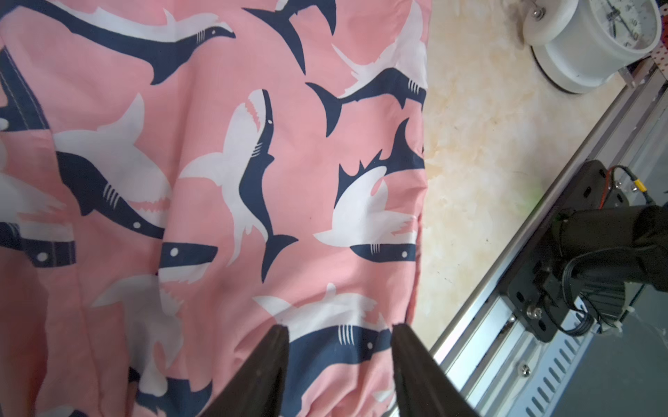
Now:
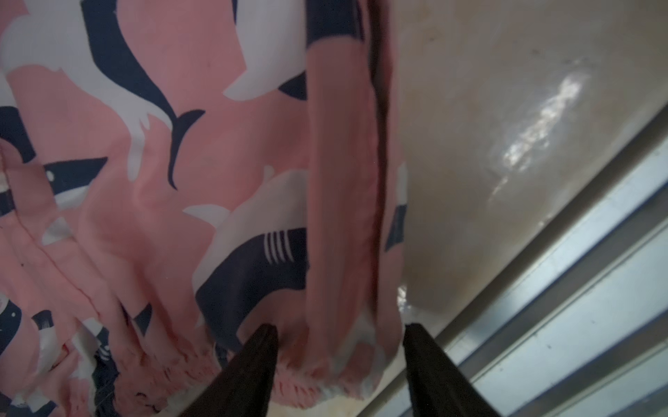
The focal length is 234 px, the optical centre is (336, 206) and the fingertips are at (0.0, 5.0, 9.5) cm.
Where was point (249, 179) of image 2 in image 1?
[317, 290]
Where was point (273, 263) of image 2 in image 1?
[342, 344]
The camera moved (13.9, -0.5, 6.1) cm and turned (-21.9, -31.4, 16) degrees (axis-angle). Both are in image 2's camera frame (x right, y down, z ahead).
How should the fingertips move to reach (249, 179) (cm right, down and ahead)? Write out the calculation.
Same point in image 1: (317, 290)
Lens distortion: small
With the camera's turn undone = (317, 290) rotated by (21.9, 31.4, -16) degrees = (465, 183)
Disparity in x = 465 - 249 = 216 px
Pixels from centre = 465 - 336 = 129 px
Depth = (focal length * move right - pixels from centre * move ahead) / disparity = (234 * 13.9 - 129 * 6.1) / 216 = (3252.6 - 786.9) / 216 = 2465.7 / 216 = 11.4 cm
Right of the camera = (x - centre x) * depth / focal length = (249 - 336) * 11.4 / 234 = -4.2 cm
Down from the camera = (y - centre y) * depth / focal length = (179 - 206) * 11.4 / 234 = -1.3 cm
Offset = (right, down, depth) - fingertips = (-4.2, -1.3, 11.4) - (0.0, 5.0, 9.5) = (-4.2, -6.3, 1.9) cm
Between the fingers? no
